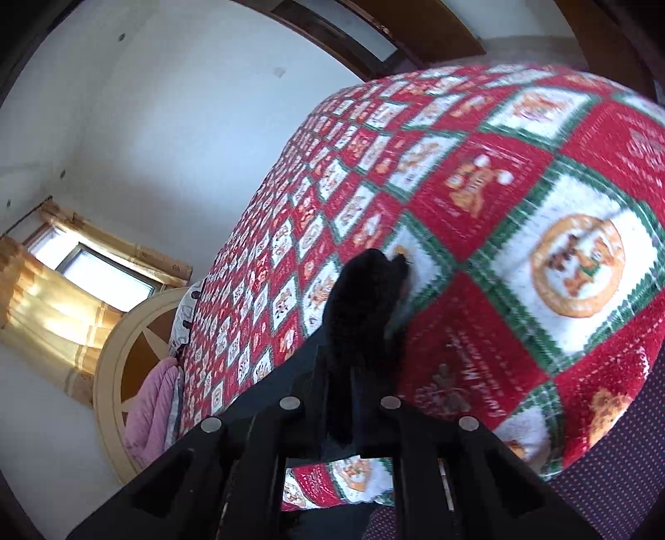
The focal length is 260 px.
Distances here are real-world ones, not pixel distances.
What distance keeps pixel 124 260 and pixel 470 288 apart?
245.5cm

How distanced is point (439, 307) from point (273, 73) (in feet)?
8.439

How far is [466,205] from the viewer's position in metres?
0.162

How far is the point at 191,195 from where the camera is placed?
2.172 m

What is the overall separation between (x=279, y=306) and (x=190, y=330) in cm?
121.7

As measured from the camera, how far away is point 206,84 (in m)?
1.565

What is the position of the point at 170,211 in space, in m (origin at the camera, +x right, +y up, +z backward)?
(-1.732, 0.774, -2.184)

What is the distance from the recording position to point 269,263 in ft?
2.082

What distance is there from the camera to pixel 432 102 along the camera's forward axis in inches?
12.63

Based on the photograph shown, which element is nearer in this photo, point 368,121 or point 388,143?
point 388,143

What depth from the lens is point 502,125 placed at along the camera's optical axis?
15.5 centimetres

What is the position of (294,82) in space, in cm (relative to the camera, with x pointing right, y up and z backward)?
(-39.1, 188.5, -179.1)

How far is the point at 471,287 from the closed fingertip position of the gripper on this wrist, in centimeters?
8.6

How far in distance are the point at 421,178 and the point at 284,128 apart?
93.10 inches

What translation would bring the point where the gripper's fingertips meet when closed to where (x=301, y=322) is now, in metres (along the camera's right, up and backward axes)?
(-0.048, -0.014, -0.215)

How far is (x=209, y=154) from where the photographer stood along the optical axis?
1.996m

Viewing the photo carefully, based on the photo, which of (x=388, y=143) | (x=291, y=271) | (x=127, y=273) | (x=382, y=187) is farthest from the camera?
(x=127, y=273)

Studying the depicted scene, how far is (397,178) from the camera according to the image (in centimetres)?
27.5

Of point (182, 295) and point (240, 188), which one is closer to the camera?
point (182, 295)

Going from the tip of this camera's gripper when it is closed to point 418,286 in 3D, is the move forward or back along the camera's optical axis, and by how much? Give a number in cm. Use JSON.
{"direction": "forward", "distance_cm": 4.6}

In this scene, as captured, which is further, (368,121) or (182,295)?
(182,295)

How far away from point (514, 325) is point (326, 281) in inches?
9.65

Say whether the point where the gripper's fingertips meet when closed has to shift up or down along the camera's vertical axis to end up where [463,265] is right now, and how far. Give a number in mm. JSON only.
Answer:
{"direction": "up", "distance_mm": 49}

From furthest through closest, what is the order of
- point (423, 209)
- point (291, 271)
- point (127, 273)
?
point (127, 273) → point (291, 271) → point (423, 209)

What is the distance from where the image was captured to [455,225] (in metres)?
0.165

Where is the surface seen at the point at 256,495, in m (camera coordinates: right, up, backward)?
(-0.018, -0.047, -0.040)

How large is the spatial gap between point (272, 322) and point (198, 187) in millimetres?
2366
